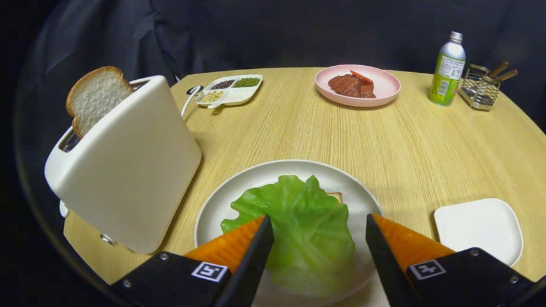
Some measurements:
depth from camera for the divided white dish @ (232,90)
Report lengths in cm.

49.5 centimetres.

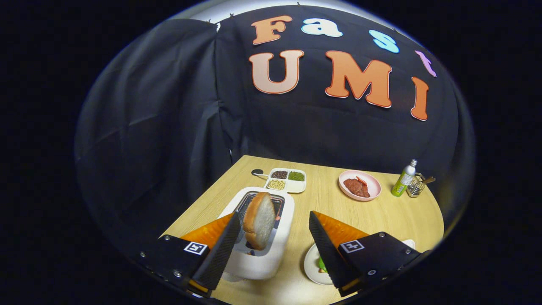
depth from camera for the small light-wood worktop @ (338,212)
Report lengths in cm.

40.0 centimetres.

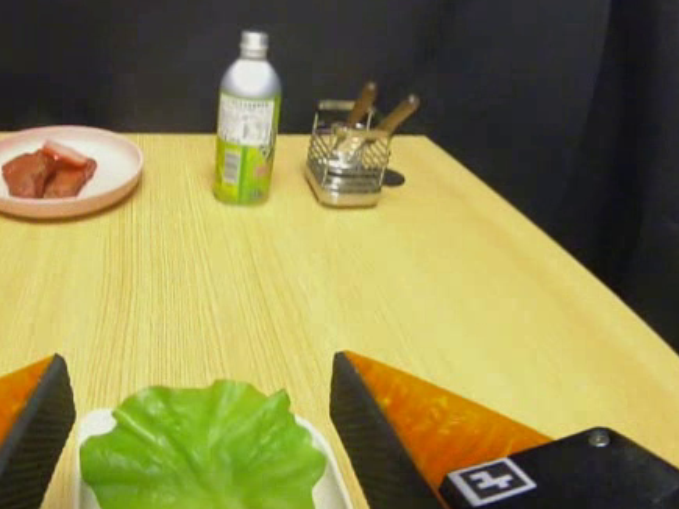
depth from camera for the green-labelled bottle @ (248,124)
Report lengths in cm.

47.8 centimetres.

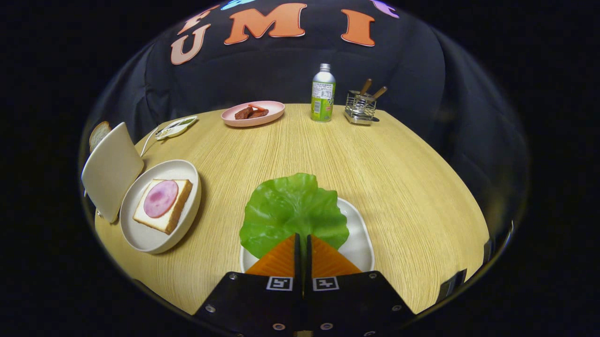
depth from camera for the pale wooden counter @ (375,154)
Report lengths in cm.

30.5 centimetres.

